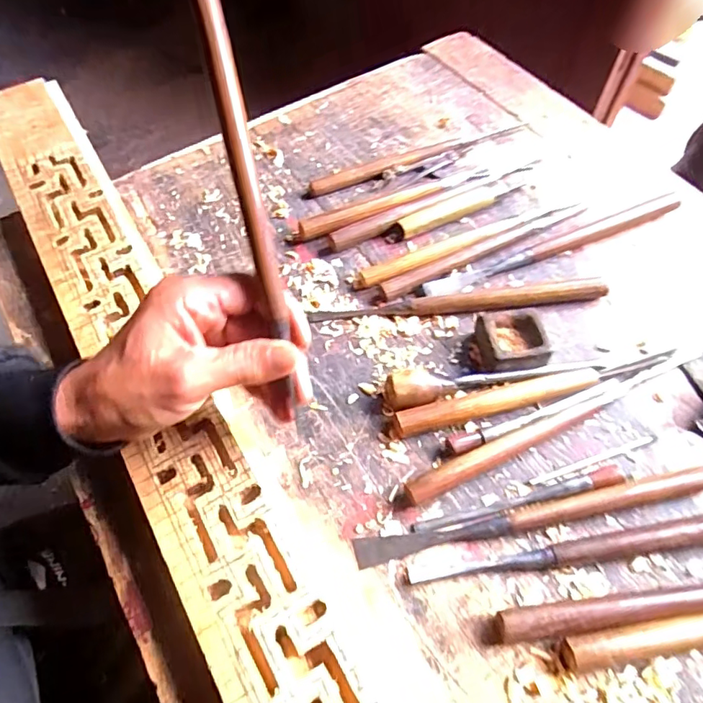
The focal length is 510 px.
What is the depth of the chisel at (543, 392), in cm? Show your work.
Endpoints: (388, 427), (667, 357)
Actual size ≈ 21.8 cm
Size in pixels = √((667 − 388)² + (427 − 357)²) = 288 px
Distance from the camera = focal length × actual size / size in pixels = 510 × 21.8 / 288 = 38.6 cm
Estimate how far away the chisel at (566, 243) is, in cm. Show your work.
Endpoints: (421, 290), (675, 194)
Actual size ≈ 24.3 cm
Size in pixels = √((675 − 421)² + (290 − 194)²) = 272 px
Distance from the camera = focal length × actual size / size in pixels = 510 × 24.3 / 272 = 45.6 cm
